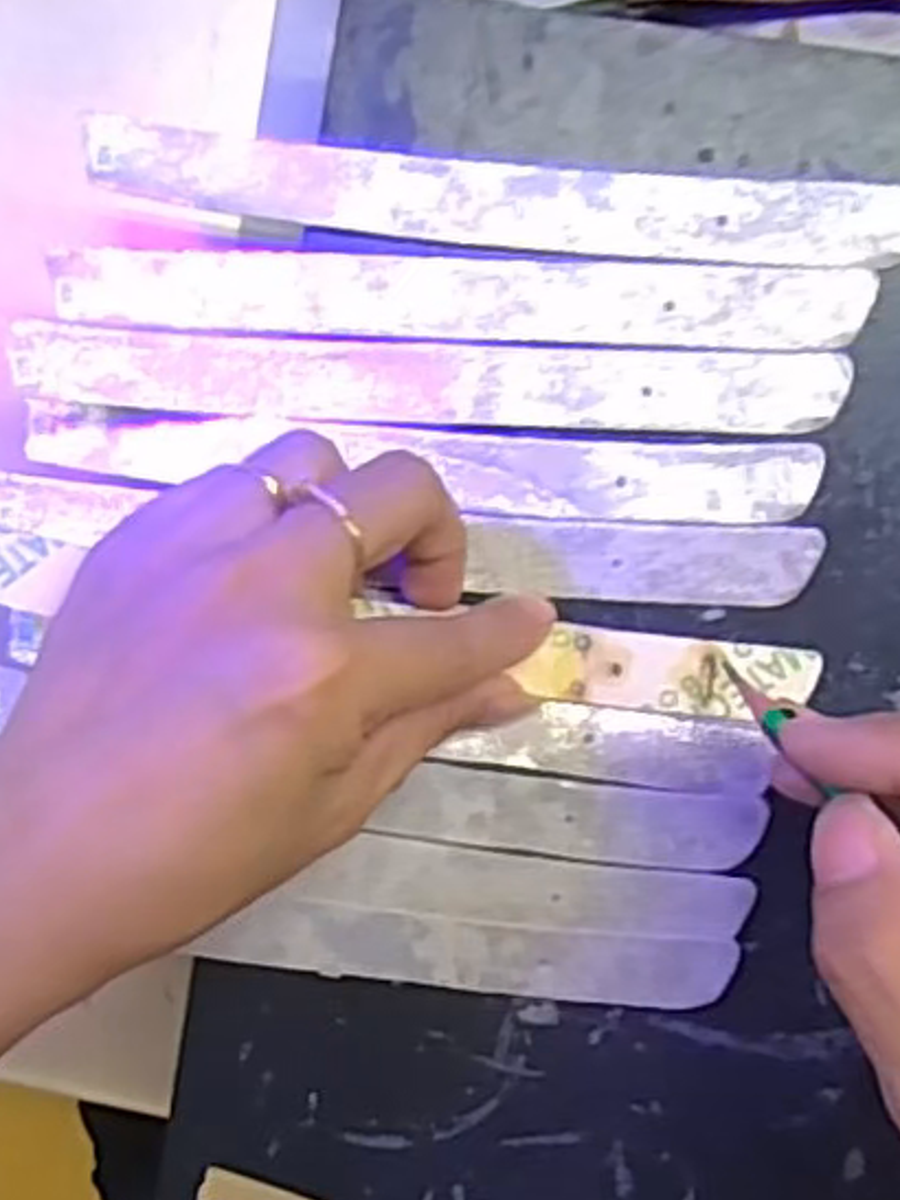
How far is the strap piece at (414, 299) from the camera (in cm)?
29.5
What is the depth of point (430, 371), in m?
0.289
